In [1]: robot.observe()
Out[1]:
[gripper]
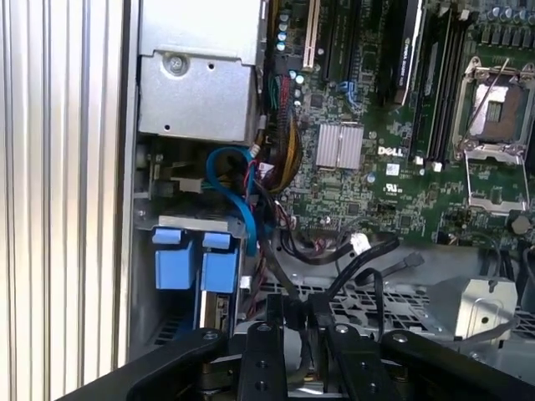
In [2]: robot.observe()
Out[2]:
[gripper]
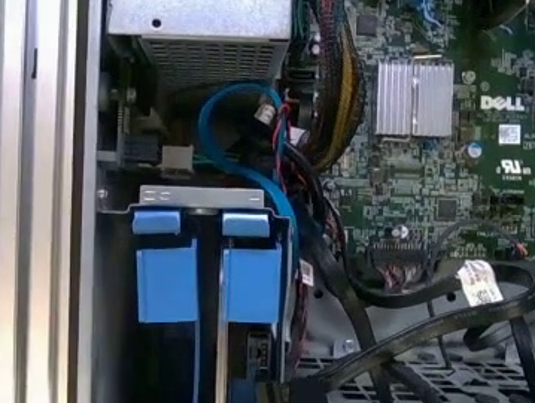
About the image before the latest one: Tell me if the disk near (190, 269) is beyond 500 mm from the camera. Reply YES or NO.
NO

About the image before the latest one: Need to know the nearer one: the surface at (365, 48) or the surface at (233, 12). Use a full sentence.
When the surface at (365, 48) and the surface at (233, 12) are compared by distance to the camera, the closer is the surface at (233, 12).

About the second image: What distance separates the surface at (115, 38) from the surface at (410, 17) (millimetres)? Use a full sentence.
The 3D distance between the surface at (115, 38) and the surface at (410, 17) comes to 207 mm.

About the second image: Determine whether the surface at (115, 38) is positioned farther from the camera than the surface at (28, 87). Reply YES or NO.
NO

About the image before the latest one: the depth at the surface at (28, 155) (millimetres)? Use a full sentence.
The estimated depth of the surface at (28, 155) from the camera is 352 mm.

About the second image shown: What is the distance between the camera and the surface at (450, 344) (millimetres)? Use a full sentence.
The distance from the camera to the surface at (450, 344) is 359 mm.

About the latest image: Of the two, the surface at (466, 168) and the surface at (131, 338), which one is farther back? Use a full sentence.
Of the surface at (466, 168) and the surface at (131, 338), the more remote from the camera is the surface at (466, 168).

